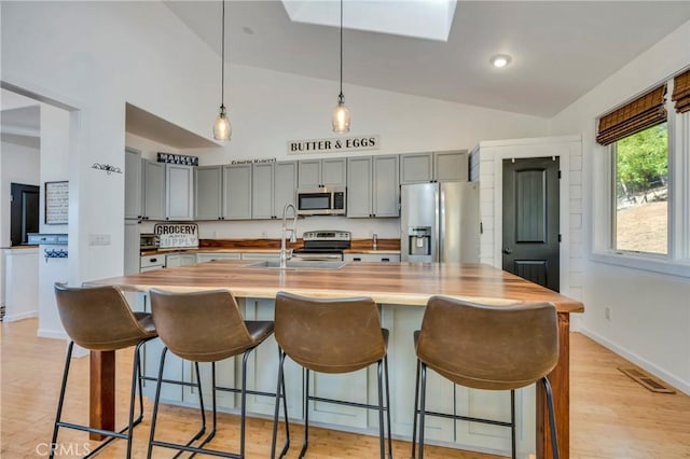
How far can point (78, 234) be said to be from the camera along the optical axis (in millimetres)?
2809

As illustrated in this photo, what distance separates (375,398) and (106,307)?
1367mm

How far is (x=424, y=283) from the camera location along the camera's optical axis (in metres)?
1.47

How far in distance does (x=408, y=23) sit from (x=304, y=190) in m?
2.31

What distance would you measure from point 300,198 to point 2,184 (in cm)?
463

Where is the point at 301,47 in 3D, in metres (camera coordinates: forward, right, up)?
(3.71, -0.52, 2.16)

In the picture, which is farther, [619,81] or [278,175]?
[278,175]

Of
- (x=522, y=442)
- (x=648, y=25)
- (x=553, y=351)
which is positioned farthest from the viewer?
(x=648, y=25)

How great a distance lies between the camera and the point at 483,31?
2.51 metres

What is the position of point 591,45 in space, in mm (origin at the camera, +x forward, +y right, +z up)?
(2453, 1938, 1446)

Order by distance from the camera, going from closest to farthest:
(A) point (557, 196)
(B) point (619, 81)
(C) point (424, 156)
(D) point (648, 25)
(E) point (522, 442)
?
(E) point (522, 442)
(D) point (648, 25)
(B) point (619, 81)
(A) point (557, 196)
(C) point (424, 156)

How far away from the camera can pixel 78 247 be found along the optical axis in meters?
2.81

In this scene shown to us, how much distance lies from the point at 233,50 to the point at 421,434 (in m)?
4.88

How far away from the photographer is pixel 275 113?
477cm

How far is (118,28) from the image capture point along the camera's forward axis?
320 cm

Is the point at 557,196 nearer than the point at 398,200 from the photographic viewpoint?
Yes

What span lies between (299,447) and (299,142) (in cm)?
393

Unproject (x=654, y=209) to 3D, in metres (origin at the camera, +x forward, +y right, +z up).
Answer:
(2.54, 2.53, 0.16)

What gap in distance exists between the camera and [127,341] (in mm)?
1448

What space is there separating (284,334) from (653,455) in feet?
6.43

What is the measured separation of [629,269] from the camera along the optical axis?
268cm

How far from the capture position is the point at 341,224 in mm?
4574

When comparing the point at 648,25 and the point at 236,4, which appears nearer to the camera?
the point at 648,25
